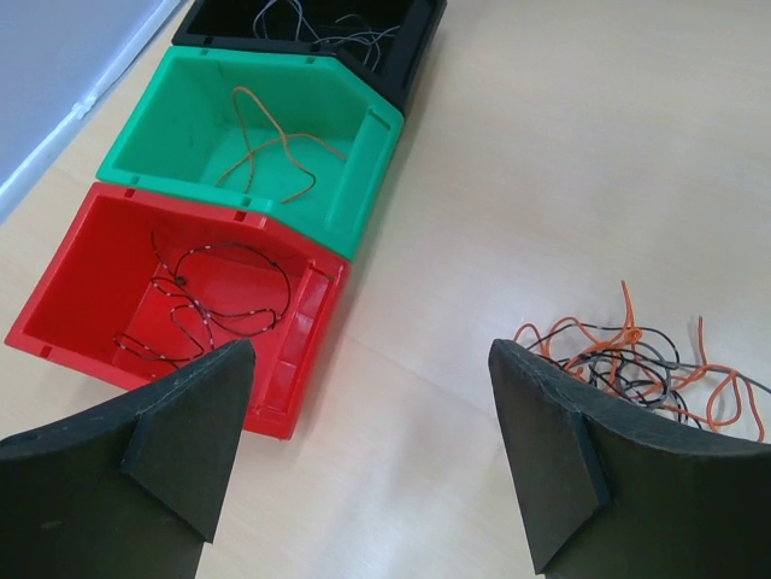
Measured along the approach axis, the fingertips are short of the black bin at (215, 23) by 13 in.
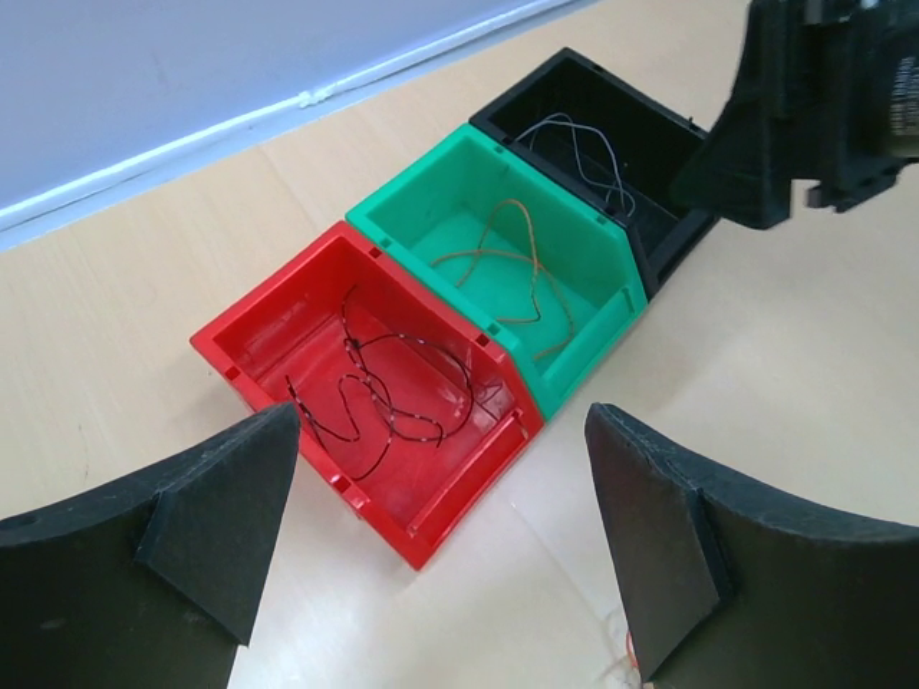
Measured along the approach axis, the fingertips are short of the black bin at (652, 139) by 13 in.
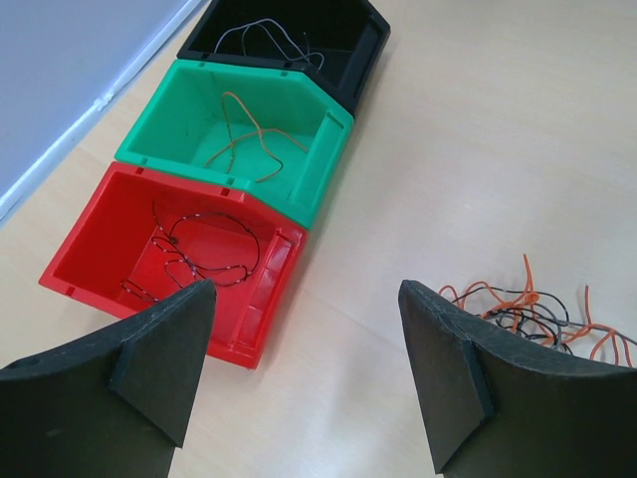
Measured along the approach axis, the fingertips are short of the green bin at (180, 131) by 10 in.
